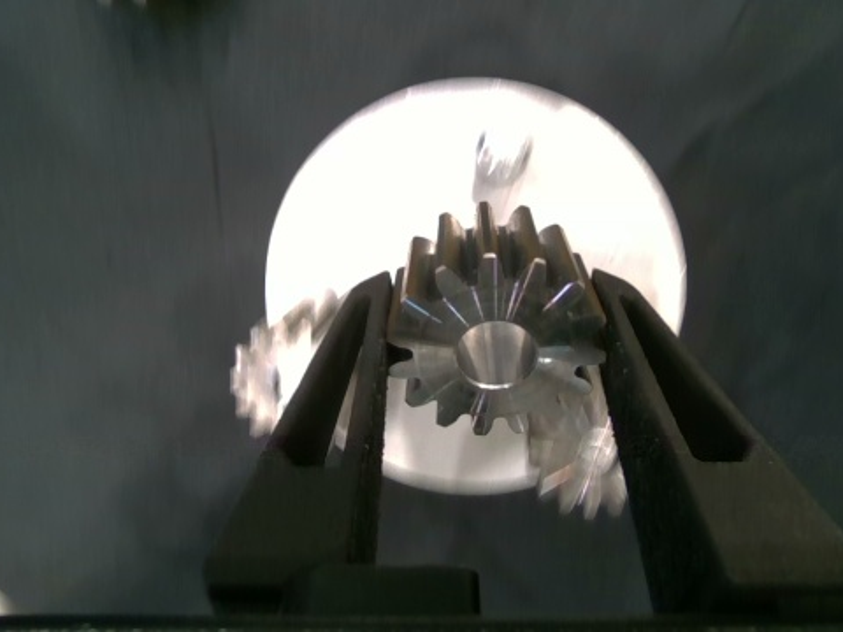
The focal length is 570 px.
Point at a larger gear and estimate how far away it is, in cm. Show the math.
Pixel: (496, 315)
Edge pixels: (390, 319), (603, 319)
Span in the image = 603 - 390 = 213 px
Real span: about 3.9 cm
Depth = focal length * real span / span in the image = 570 * 3.9 / 213 = 10.4 cm
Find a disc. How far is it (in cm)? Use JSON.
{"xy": [399, 169], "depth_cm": 17.9}
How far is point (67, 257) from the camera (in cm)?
20.5
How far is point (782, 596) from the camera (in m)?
0.062
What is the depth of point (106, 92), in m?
0.184
